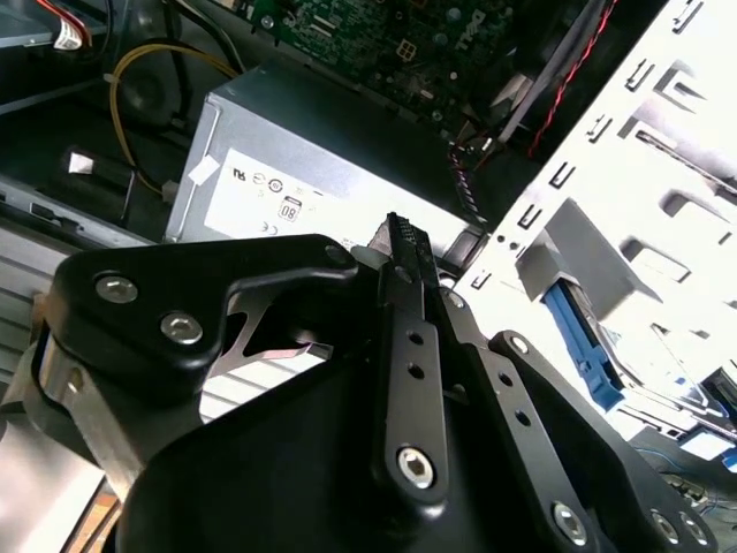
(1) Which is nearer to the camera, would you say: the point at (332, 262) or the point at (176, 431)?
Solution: the point at (176, 431)
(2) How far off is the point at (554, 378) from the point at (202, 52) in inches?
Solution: ~11.7 inches
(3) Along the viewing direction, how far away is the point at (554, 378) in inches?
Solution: ~4.1 inches
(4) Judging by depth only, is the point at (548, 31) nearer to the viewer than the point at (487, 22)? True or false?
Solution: true
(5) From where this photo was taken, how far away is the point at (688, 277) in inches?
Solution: ~15.5 inches
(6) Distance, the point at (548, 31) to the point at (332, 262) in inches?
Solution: ~6.3 inches
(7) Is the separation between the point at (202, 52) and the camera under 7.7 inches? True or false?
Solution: false
